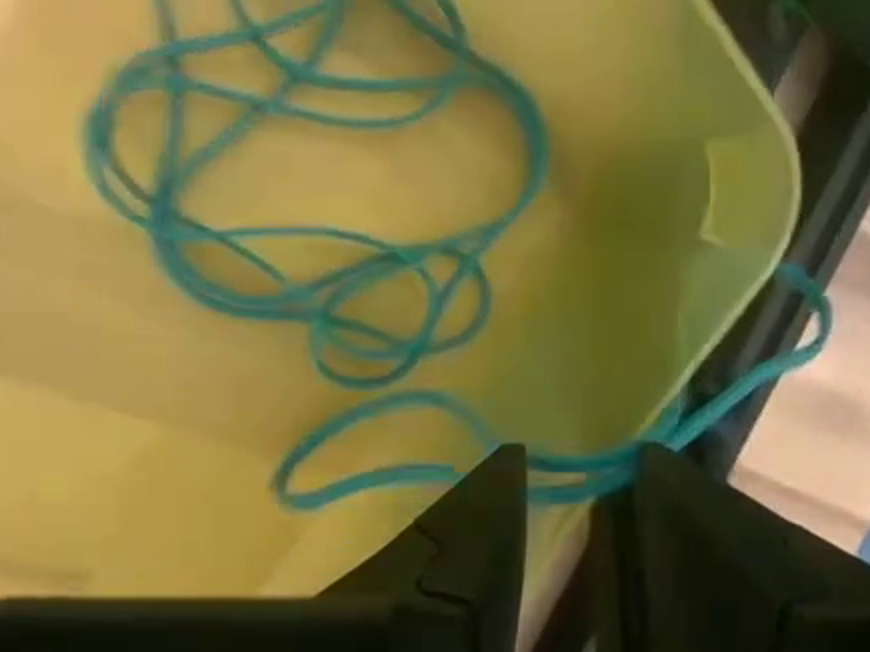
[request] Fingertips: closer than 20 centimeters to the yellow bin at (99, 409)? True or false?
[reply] true
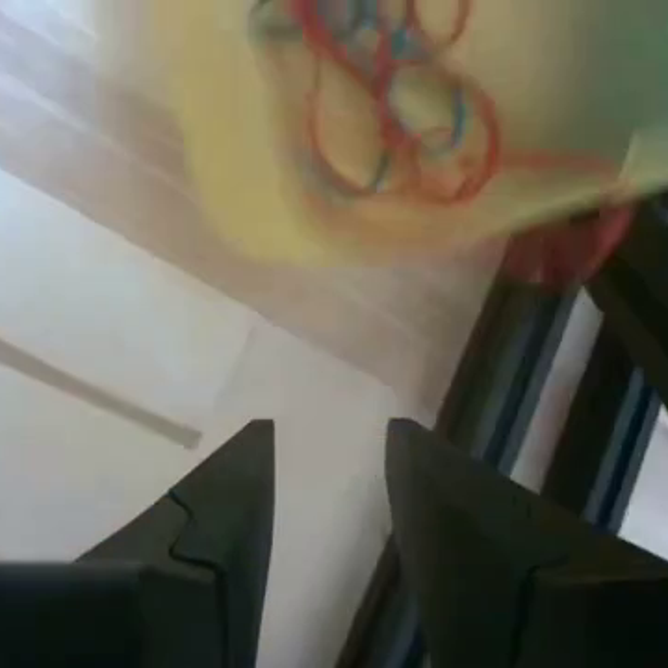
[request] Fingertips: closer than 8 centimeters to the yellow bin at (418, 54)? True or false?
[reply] false
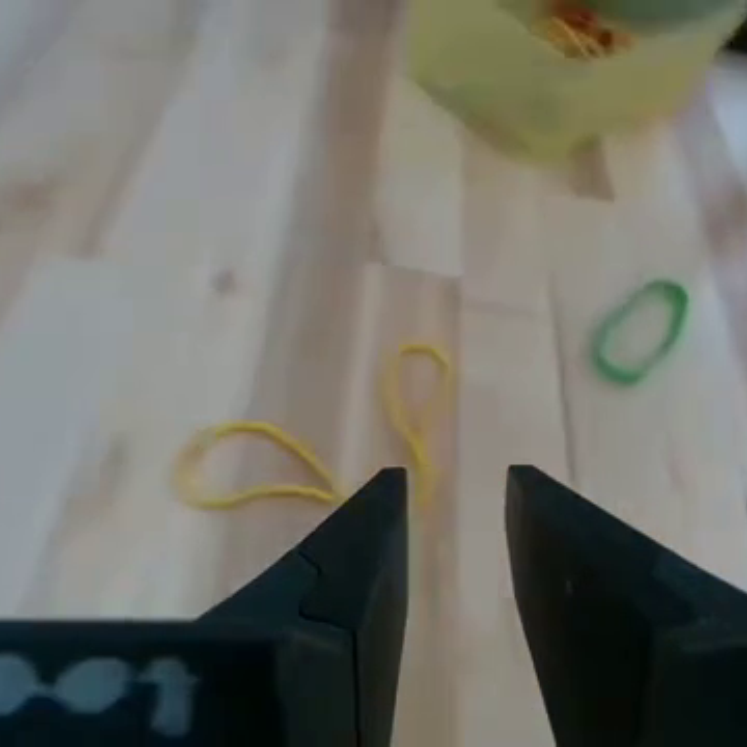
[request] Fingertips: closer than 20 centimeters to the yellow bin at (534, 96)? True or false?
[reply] false
